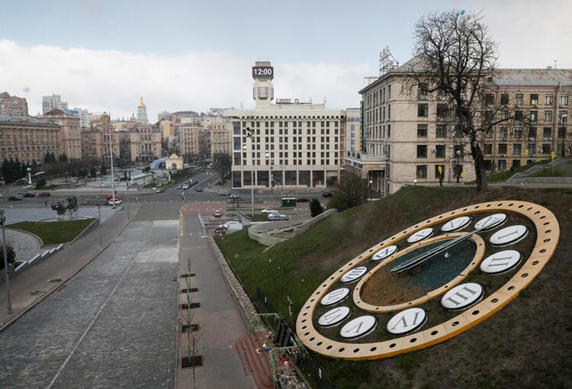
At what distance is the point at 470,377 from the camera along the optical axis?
45.4ft

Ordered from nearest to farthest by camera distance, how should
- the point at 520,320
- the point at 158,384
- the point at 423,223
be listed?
the point at 520,320 → the point at 158,384 → the point at 423,223

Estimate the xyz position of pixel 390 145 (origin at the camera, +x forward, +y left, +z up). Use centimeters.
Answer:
(6794, -1562, 733)

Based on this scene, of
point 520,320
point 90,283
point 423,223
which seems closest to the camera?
point 520,320

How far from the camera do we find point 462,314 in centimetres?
1639

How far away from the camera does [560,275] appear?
16.0m

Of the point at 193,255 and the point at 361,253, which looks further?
the point at 193,255

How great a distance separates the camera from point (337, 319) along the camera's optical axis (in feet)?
65.4

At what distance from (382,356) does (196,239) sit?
3933 cm

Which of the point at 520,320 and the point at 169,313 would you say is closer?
the point at 520,320

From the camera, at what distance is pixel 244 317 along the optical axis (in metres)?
26.2

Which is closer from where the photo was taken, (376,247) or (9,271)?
(376,247)

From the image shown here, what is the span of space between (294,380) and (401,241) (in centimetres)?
1064

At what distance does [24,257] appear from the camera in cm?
4566

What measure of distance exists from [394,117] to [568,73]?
2904 cm

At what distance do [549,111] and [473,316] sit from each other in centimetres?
6238

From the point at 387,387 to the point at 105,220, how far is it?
63027 millimetres

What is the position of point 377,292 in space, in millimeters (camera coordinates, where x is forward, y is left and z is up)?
(20641, -4160, -4436)

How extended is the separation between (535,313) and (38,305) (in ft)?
95.5

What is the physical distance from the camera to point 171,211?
3105 inches

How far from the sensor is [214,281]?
34.4 metres

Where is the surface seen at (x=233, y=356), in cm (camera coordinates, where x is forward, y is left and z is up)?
(2123, 243, -755)

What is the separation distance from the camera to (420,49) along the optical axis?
3019 centimetres
